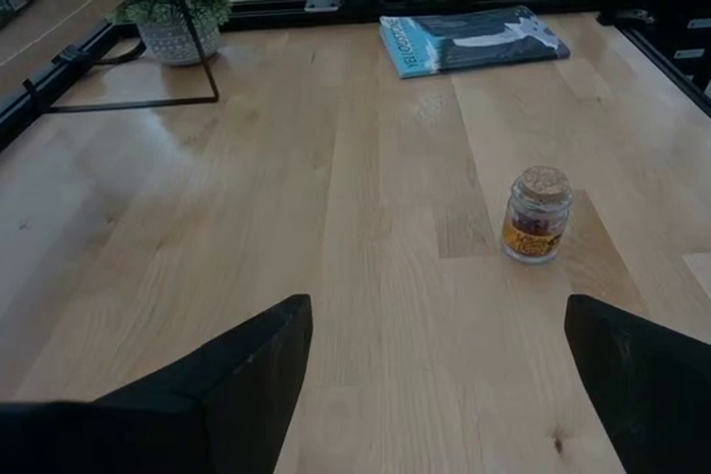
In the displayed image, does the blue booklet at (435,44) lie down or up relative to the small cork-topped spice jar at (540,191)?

Up

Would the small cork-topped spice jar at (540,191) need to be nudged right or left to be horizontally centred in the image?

Left

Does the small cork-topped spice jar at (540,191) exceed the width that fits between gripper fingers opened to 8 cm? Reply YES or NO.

NO

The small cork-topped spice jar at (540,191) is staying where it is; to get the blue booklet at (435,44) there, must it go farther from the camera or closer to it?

Closer

